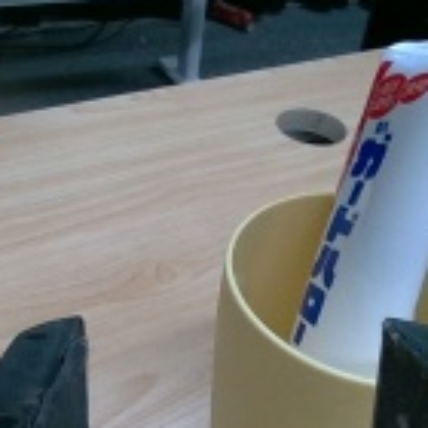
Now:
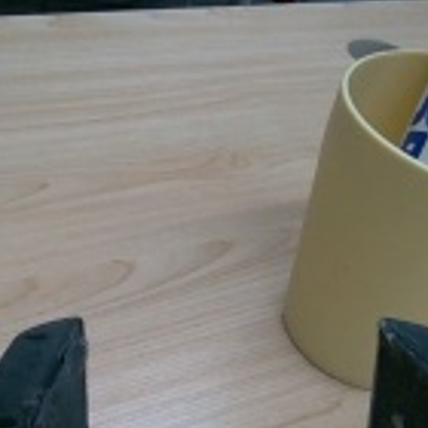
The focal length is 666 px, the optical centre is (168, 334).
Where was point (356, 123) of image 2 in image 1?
[239, 307]
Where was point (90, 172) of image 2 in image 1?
[7, 309]
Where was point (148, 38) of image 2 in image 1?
[69, 138]
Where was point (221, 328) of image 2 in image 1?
out of view
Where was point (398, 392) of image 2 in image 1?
on the gripper
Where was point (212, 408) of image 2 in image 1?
out of view
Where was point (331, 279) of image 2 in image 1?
out of view
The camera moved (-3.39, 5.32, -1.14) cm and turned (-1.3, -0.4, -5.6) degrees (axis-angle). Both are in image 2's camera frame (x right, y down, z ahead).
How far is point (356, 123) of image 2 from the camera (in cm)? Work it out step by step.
In image 1: (239, 307)
Lens distortion: small
Corrected for the turn = (239, 307) rotated by (1.3, 0.4, 5.6) degrees = (247, 299)
Disparity in y = 299 - 123 = 176 px
Pixels from centre = 299 - 334 = -35 px
Depth = (focal length × move down - pixels from centre × move ahead) / disparity = (666 × 5.32 - (-35) × (-1.14)) / 176 = (3543.12 - 39.9) / 176 = 3503.22 / 176 = 19.9 cm
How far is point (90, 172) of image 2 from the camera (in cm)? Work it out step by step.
In image 1: (7, 309)
Lens distortion: small
Corrected for the turn = (7, 309) rotated by (1.3, 0.4, 5.6) degrees = (16, 279)
Disparity in y = 279 - 172 = 107 px
Pixels from centre = 279 - 334 = -55 px
Depth = (focal length × move down - pixels from centre × move ahead) / disparity = (666 × 5.32 - (-55) × (-1.14)) / 107 = (3543.12 - 62.7) / 107 = 3480.42 / 107 = 32.5 cm
